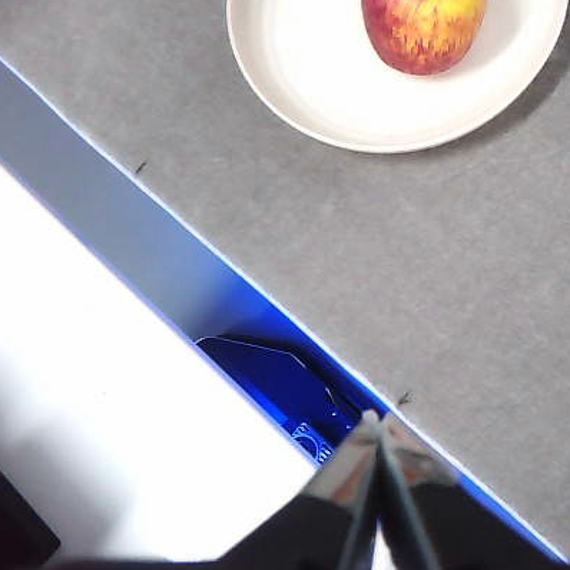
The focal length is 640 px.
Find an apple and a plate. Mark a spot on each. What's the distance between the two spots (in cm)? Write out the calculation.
Apple: pixel (424, 16), depth ≈ 33.1 cm
Plate: pixel (327, 56), depth ≈ 40.1 cm
Gap across the image ≈ 5.6 cm
Depth gap = 40.1 − 33.1 = 7.0 cm
Straight-line distance = √(gap across the image² + depth gap²) = √(5.6² + 7.0²) = 9.0 cm
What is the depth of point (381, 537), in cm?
11.9
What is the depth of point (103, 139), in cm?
41.0
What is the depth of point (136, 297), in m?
0.38
